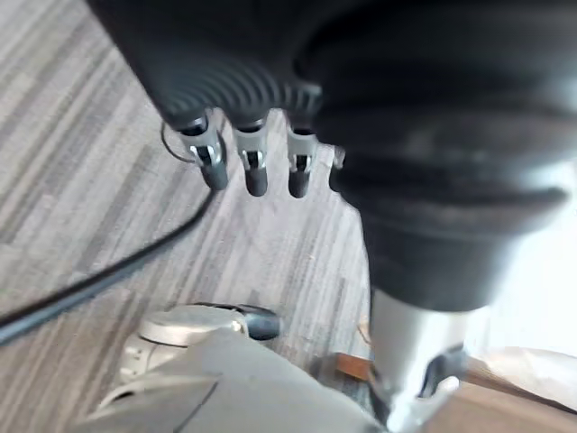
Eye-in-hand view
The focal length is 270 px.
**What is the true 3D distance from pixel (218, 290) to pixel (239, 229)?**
129 millimeters.

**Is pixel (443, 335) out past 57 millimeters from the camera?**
Yes.

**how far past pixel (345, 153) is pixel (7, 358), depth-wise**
311 millimeters.

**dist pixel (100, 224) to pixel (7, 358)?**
220 millimeters.

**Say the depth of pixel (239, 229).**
570 millimeters.

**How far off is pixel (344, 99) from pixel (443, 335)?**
68 millimeters.

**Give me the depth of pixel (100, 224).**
458 millimeters.

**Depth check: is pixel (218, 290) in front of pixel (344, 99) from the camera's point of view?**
No.

